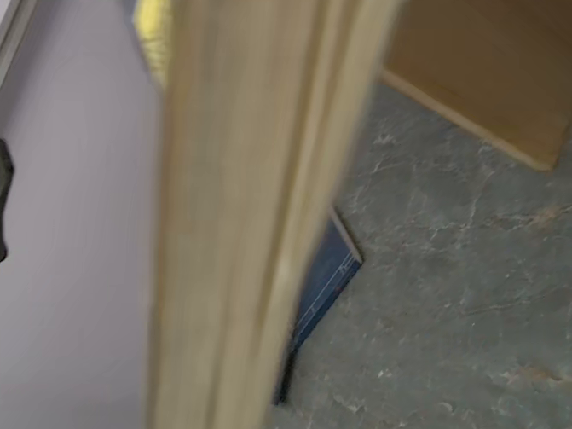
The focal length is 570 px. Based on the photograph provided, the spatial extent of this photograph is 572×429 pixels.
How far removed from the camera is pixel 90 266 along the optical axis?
0.736m

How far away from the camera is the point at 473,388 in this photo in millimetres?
433

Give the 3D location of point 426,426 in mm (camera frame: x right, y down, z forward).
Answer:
(94, 140, 452)

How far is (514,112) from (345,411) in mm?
265

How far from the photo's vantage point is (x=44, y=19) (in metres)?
0.672

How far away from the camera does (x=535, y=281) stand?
0.423 meters

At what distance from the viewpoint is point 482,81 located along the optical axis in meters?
0.403

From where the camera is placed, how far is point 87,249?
731mm

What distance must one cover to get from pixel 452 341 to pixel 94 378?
49.5 centimetres

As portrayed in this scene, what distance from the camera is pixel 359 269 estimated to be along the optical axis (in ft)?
1.878

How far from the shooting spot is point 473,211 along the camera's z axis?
1.590 feet

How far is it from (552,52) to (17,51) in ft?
1.832

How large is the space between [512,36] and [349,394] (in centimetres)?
29.6

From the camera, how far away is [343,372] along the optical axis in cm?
54.1

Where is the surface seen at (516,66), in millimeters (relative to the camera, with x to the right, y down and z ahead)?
(148, -94, 416)

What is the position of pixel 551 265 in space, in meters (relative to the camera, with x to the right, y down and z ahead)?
(0.166, 0.029, 0.418)
